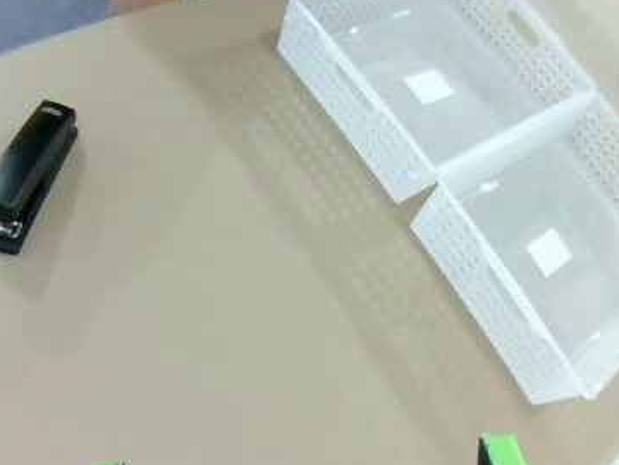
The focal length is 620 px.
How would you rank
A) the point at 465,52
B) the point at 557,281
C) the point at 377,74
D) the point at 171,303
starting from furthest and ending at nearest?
the point at 465,52, the point at 377,74, the point at 557,281, the point at 171,303

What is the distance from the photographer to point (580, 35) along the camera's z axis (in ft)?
2.686

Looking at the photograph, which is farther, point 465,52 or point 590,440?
point 465,52

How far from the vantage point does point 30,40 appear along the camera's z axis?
1618 millimetres

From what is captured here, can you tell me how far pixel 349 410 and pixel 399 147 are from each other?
0.214 m

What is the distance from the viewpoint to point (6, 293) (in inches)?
15.90

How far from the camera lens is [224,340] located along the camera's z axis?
1.459 ft

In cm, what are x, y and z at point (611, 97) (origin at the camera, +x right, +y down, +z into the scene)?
(41.3, -18.9, 77.4)

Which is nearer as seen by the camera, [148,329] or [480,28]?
[148,329]

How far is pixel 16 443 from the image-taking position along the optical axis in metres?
0.361

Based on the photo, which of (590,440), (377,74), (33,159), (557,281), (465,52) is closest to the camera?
(33,159)

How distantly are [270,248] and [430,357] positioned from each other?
0.157m

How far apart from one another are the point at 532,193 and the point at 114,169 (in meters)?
0.413

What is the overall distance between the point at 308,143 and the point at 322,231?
8.7 centimetres

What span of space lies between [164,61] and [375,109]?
0.645 feet

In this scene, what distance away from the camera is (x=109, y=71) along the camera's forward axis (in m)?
0.520

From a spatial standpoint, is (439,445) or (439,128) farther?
(439,128)

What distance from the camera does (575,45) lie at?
0.799m

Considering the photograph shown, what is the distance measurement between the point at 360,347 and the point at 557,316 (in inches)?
8.51

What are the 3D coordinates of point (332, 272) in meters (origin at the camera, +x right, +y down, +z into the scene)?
(0.019, 0.032, 0.501)

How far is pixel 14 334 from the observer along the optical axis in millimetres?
394

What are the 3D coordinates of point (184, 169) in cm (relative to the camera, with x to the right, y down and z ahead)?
(-10.1, -5.2, 49.9)

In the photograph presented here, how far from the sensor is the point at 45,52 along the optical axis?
0.508 meters
